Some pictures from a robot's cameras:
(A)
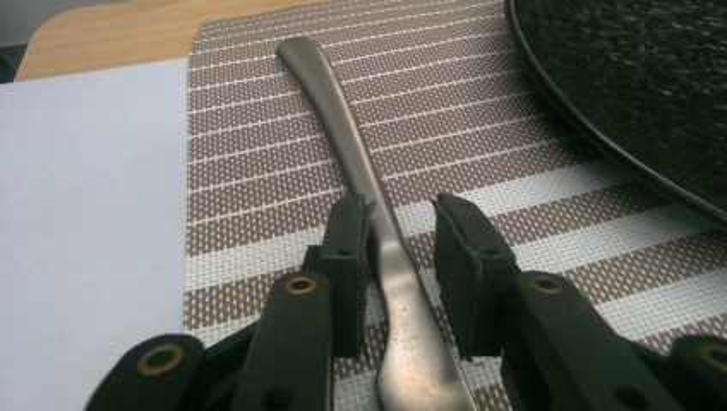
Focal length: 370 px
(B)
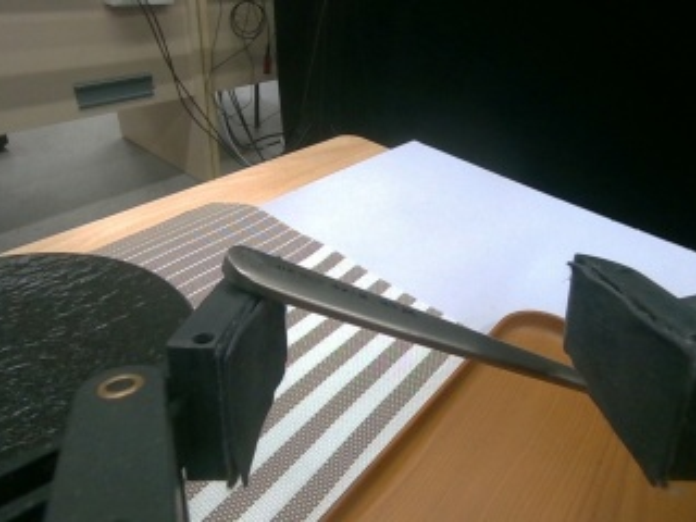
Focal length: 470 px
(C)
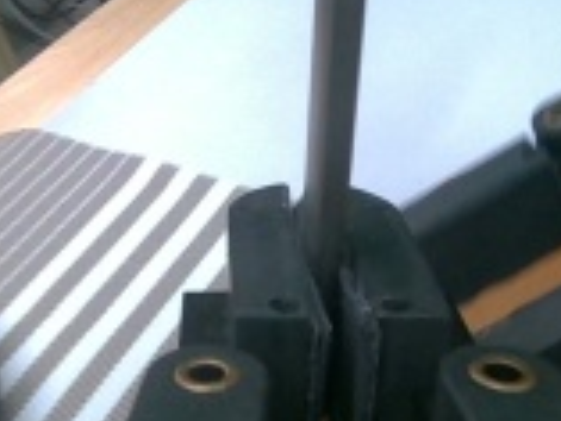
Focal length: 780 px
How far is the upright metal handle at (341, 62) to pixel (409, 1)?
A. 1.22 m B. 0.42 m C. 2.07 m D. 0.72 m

B. 0.42 m

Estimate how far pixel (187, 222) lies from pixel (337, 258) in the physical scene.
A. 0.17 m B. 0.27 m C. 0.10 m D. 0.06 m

B. 0.27 m

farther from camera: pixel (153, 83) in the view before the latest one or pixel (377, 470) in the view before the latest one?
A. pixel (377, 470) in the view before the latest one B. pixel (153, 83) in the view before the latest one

B. pixel (153, 83) in the view before the latest one

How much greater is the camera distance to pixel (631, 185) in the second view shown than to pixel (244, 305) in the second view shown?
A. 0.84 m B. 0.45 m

A. 0.84 m

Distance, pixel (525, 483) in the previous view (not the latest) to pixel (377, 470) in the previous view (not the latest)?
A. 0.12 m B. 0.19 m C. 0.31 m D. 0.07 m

D. 0.07 m

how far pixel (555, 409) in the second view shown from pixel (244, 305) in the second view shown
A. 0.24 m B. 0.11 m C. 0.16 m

A. 0.24 m

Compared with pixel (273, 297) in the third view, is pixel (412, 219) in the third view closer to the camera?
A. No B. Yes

A. No

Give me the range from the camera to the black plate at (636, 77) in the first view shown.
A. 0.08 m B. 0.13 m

B. 0.13 m

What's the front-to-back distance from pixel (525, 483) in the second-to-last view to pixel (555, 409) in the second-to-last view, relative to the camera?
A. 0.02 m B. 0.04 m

B. 0.04 m

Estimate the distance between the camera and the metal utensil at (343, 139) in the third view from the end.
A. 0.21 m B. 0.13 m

B. 0.13 m

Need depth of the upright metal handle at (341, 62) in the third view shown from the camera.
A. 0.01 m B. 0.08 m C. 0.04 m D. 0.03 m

B. 0.08 m

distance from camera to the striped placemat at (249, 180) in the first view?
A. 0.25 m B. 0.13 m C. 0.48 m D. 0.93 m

B. 0.13 m

